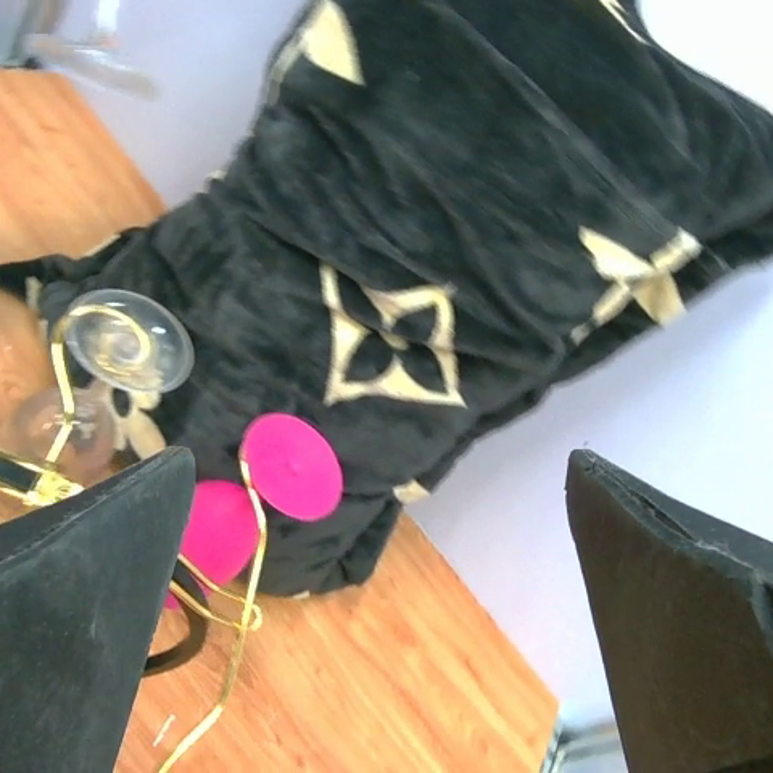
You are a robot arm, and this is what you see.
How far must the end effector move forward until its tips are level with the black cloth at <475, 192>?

Approximately 27.0 cm

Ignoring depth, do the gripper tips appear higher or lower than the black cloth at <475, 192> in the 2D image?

Lower

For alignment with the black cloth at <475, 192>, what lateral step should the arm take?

Right: 5.2 cm

